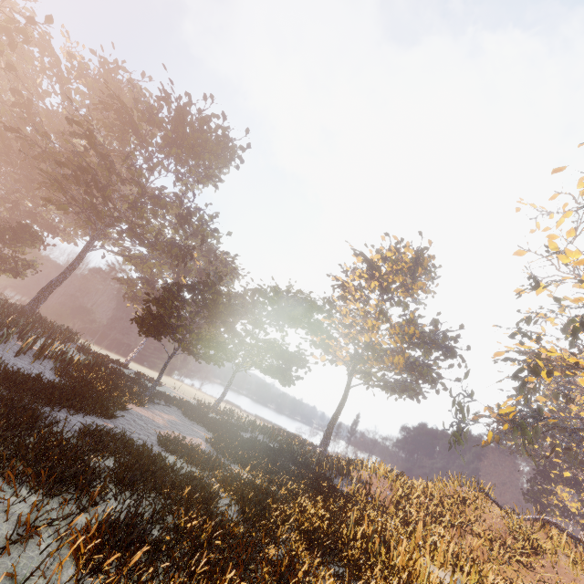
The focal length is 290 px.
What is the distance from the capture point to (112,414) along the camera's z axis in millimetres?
11258

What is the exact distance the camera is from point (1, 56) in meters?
24.9

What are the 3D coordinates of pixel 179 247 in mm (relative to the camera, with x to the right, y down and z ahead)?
(-10927, -4291, 28312)

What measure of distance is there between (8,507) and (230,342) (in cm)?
1609

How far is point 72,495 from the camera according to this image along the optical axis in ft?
18.0

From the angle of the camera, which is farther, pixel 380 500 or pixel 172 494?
pixel 380 500

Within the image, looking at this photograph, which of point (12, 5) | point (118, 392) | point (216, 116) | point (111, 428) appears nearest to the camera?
point (111, 428)

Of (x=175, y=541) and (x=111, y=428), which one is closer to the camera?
(x=175, y=541)

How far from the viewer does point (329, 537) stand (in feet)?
30.8

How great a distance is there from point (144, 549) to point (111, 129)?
39.3 metres

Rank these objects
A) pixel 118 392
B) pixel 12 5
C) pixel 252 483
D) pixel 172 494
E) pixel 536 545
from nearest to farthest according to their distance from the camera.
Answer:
pixel 172 494 → pixel 252 483 → pixel 118 392 → pixel 536 545 → pixel 12 5

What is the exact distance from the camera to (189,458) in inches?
403

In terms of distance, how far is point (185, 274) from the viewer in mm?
37312

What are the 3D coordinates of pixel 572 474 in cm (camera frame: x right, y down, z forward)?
(4447, 2900, 4628)

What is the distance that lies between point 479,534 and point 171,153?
3776 centimetres

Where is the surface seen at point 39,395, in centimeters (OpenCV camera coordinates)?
(-857, 352, 992)

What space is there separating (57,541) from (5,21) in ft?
127

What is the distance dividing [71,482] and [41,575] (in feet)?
8.04

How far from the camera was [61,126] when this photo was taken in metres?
40.3

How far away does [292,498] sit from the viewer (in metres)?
12.2

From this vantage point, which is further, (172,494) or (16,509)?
(172,494)

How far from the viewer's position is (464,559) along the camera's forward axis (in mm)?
14461

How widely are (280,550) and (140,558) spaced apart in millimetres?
4582
